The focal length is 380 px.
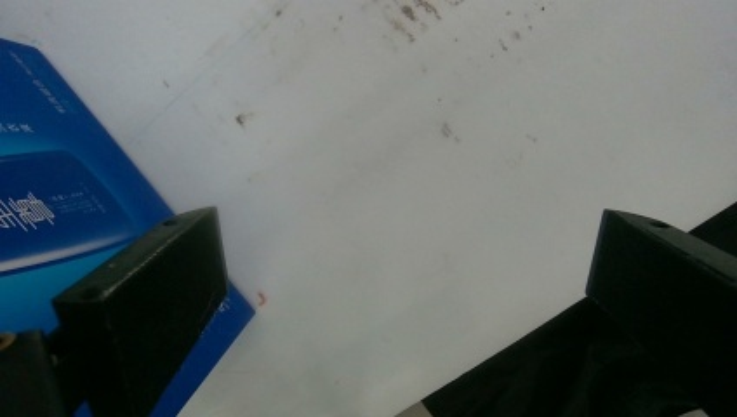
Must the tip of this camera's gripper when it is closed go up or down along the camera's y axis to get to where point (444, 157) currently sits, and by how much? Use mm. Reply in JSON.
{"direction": "up", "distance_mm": 44}

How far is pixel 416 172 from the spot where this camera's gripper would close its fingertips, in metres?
0.160

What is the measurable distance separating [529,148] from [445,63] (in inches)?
3.23

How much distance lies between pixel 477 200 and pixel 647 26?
0.154 metres

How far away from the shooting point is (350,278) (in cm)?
28.7

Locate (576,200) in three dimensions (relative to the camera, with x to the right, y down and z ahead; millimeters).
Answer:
(147, -6, 267)

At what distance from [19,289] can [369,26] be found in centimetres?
23.4

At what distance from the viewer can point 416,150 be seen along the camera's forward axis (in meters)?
0.265

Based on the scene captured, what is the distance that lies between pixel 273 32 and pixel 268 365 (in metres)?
0.253

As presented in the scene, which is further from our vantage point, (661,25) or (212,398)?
(212,398)

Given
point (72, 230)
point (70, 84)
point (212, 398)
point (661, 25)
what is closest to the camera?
point (72, 230)

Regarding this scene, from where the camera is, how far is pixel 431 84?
25.5cm

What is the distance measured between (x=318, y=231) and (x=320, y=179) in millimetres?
39

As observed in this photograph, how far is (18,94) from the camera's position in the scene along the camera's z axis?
0.222 m

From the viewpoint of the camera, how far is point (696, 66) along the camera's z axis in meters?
0.244

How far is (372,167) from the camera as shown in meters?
0.269

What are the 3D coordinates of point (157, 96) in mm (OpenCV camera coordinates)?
(-150, -80, 266)

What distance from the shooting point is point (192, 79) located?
26.3 cm

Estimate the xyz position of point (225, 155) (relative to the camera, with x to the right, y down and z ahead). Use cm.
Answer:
(-10.4, -3.9, 27.2)

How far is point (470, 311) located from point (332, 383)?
0.125 metres

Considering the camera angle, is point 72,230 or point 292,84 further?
point 292,84

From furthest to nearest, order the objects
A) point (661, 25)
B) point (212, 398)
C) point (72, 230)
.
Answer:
1. point (212, 398)
2. point (661, 25)
3. point (72, 230)

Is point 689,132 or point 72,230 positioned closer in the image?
point 72,230

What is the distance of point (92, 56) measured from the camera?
0.864ft

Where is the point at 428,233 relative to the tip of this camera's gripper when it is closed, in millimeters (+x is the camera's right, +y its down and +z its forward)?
(34, 11, 163)

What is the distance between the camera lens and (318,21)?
251 millimetres

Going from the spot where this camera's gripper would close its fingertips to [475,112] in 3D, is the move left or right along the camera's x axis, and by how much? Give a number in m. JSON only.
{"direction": "right", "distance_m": 0.063}
